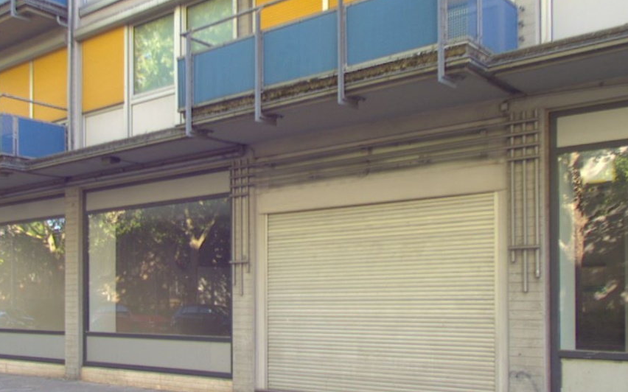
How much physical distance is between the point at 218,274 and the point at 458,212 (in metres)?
13.7

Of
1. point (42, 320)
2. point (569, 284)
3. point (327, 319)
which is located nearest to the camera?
point (569, 284)

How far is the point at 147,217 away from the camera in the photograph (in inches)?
524

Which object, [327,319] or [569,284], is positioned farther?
[327,319]

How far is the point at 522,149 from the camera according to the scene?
844 centimetres

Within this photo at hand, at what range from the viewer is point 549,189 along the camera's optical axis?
8.26 metres

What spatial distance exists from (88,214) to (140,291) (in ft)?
21.4

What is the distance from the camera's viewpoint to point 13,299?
15754mm

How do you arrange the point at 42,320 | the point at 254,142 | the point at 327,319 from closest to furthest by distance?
1. the point at 327,319
2. the point at 254,142
3. the point at 42,320

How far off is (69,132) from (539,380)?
8.85m

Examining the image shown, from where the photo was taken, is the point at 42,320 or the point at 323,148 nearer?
the point at 323,148

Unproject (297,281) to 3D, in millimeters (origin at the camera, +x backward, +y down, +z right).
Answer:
(-9975, 1119, -233)

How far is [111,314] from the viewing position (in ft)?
42.8

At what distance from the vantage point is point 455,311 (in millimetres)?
8733

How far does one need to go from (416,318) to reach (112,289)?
643 centimetres

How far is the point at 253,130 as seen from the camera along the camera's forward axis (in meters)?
9.71

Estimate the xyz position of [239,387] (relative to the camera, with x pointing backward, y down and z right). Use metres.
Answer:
(-10.26, 2.65, -1.06)

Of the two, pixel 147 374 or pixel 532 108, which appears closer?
pixel 532 108

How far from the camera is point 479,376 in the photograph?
8.49m

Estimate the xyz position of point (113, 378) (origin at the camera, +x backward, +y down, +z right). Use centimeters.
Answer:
(-1192, 298, -337)

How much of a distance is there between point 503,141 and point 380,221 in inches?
67.1

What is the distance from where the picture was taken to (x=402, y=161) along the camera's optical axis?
9.16 m

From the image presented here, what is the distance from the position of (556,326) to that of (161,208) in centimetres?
664
